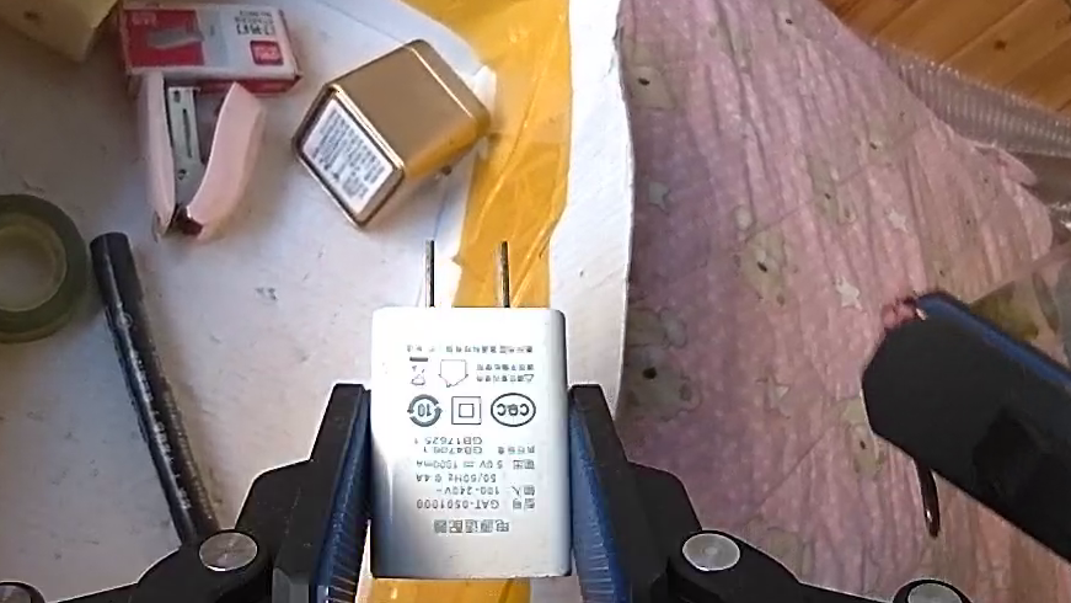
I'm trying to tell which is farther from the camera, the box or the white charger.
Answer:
The box, I'd say.
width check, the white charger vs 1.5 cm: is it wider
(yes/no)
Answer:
yes
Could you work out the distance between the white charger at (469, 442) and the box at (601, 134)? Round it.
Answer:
About 13 cm.
